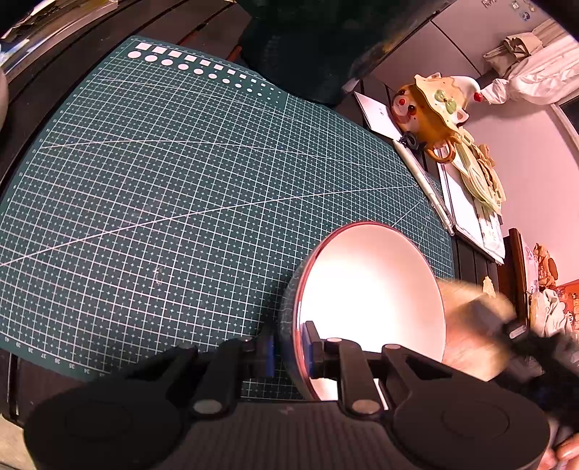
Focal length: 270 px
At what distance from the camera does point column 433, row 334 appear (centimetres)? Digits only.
16.9
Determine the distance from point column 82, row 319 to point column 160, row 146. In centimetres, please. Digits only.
12.7
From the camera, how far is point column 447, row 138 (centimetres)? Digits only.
31.7
